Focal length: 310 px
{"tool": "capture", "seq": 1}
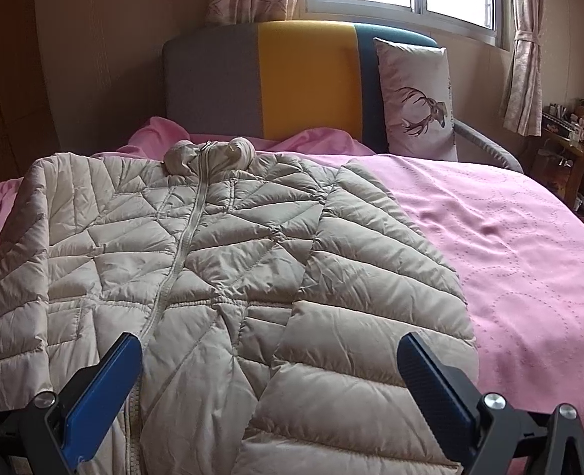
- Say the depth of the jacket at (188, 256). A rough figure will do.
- about 11 inches
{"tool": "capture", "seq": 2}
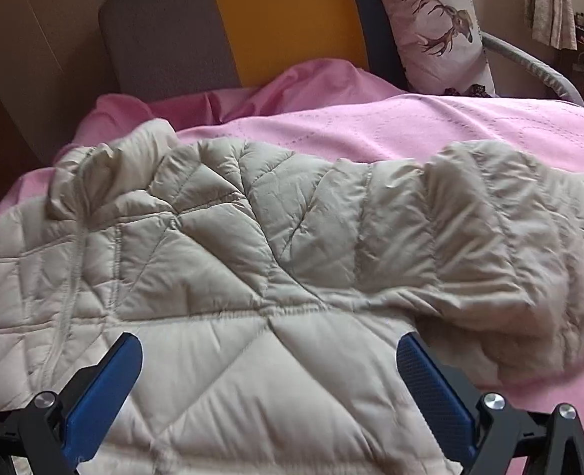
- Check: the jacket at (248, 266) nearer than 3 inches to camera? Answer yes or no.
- no
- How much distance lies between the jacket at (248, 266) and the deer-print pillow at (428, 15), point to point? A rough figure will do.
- about 32 inches
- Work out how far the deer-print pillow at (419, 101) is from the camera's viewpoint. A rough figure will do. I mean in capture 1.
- about 37 inches
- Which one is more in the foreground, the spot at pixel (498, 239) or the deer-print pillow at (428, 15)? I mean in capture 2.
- the spot at pixel (498, 239)
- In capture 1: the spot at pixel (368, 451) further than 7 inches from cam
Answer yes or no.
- no
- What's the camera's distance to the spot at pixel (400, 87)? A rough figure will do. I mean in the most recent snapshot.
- about 30 inches
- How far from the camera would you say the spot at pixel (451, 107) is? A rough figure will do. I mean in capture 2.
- about 11 inches
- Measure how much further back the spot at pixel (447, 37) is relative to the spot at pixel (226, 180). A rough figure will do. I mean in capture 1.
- about 29 inches
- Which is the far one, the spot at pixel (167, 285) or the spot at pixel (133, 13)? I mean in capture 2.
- the spot at pixel (133, 13)
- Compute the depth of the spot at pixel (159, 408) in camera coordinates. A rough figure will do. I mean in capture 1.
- about 6 inches
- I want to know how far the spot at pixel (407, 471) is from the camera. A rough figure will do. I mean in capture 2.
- about 3 inches
